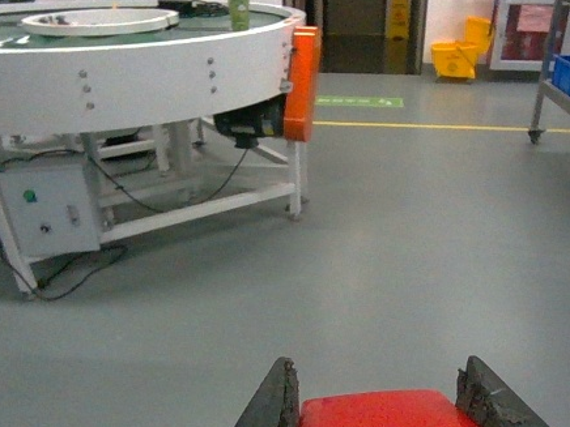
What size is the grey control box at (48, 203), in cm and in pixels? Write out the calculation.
Physical size ~ 33.3 cm
Endpoints: (43, 157), (55, 254)
Size in the image = sqrt((55 - 43)**2 + (254 - 157)**2) = 98 px
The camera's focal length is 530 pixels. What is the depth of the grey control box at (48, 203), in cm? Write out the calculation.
Depth = focal length * physical size / size in the image = 530 * 33.3 / 98 = 180.1 cm
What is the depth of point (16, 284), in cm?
199.7
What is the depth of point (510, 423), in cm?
7.9
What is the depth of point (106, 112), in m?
1.583
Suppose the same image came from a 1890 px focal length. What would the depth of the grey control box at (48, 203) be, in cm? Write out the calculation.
Depth = focal length * physical size / size in the image = 1890 * 33.3 / 98 = 642.2 cm
